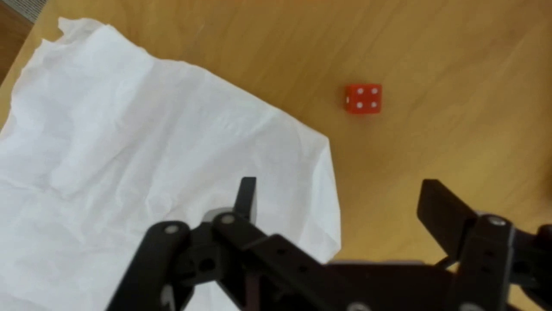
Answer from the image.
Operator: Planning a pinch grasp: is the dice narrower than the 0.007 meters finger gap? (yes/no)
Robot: no
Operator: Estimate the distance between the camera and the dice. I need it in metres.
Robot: about 0.165 meters
